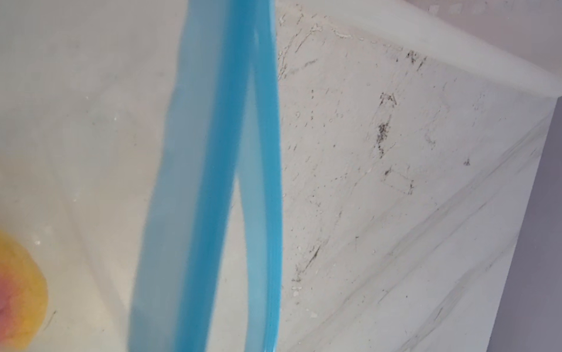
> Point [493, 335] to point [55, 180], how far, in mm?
The distance is about 740 millimeters.
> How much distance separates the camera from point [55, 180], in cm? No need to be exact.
18 centimeters from the camera.
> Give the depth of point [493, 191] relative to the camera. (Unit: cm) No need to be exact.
Approximately 53 centimeters.
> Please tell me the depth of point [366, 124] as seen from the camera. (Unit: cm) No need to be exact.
About 34 centimeters from the camera.
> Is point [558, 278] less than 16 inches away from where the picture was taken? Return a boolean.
False
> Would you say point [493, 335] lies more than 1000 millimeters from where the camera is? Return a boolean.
False
